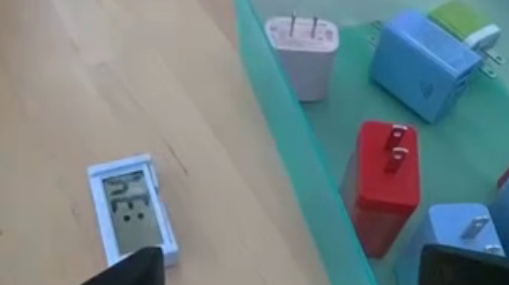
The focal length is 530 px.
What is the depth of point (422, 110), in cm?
32.8
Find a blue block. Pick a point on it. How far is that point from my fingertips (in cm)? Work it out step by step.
Where the fingertips would meet: pixel (302, 272), depth ≈ 10.9 cm
Blue block: pixel (425, 63), depth ≈ 30.7 cm
Forward = object depth - fingertip depth = 30.7 - 10.9 = 19.8 cm
Right of the fingertips ≈ 9.1 cm
Down from the fingertips ≈ -8.8 cm
Distance = √(forward² + right² + down²) = √(19.8² + 9.1² + (-8.8)²) = 23.5 cm
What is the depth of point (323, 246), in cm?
26.7
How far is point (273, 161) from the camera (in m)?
0.313
